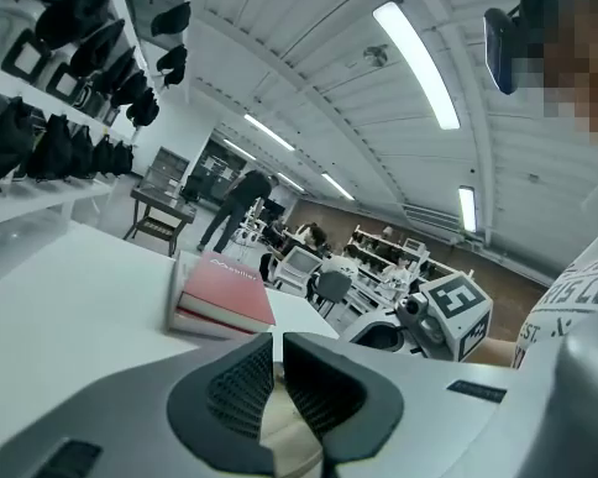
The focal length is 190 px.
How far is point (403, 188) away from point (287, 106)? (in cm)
Around 287 cm, point to point.
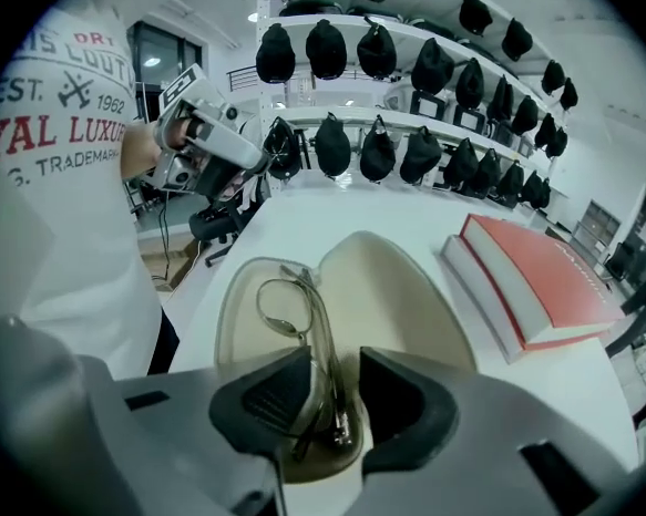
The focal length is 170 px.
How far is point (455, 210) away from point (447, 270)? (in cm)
Around 29 cm, point to point.
